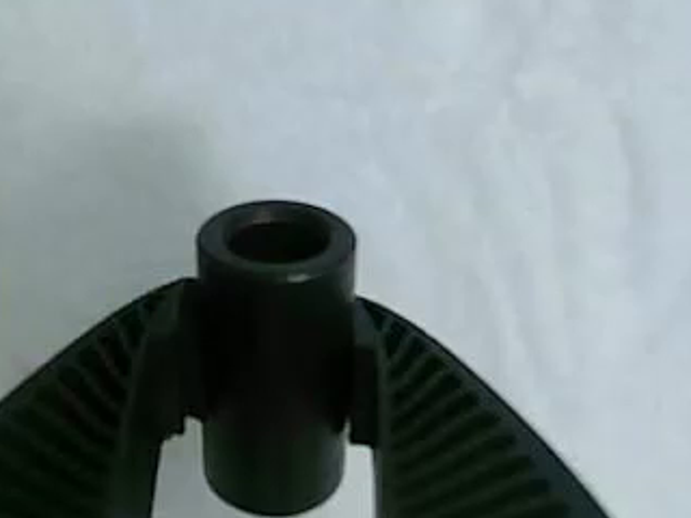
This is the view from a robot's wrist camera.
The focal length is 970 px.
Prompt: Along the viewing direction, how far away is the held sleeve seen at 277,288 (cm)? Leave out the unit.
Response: 11.6

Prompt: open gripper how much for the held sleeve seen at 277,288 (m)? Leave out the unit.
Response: 0.020

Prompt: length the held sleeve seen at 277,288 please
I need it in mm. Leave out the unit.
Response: 43

